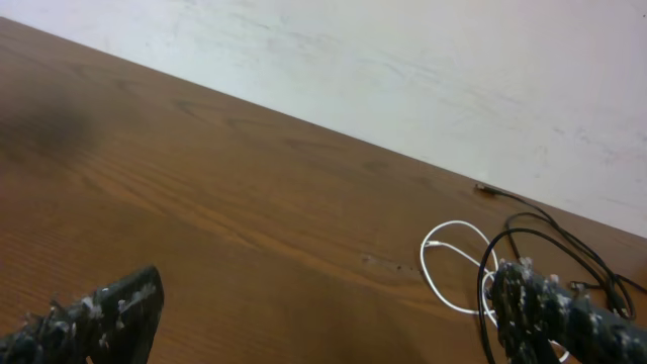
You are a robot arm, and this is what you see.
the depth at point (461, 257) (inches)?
15.7
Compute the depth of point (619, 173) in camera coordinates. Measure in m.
0.553
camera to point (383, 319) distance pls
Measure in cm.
29.2
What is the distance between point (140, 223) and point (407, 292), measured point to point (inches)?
10.6
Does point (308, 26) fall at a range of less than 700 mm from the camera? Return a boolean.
True
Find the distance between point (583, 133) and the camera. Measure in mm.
538
